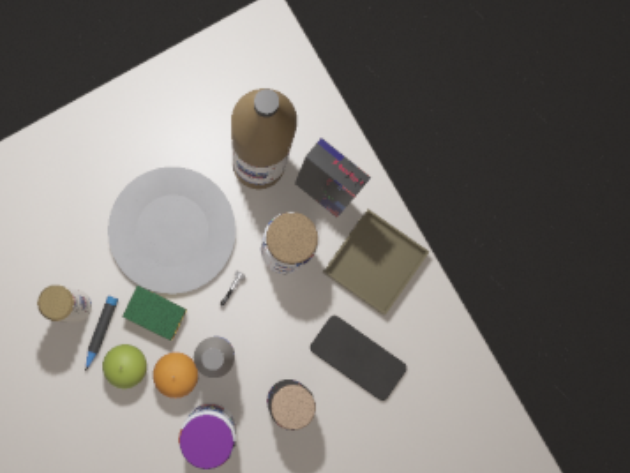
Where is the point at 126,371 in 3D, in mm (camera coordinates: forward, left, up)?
(1029, 288, -205)

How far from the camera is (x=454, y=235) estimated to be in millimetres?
2012

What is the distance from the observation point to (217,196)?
3.712ft

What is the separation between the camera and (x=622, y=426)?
1.992 metres

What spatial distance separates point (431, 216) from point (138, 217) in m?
1.078

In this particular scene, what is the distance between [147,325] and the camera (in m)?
1.071

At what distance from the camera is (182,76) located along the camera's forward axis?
116.6 cm

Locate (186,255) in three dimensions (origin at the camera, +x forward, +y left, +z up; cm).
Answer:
(112.3, 21.1, -3.0)

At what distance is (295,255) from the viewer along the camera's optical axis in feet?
3.272

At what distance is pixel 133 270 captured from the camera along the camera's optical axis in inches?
43.31

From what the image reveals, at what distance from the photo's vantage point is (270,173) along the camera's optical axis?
105.5 cm

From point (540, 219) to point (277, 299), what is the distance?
45.13 inches

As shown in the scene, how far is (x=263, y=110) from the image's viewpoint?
852 mm

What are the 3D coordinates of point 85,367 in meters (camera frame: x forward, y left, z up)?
(1.073, 0.367, -0.210)
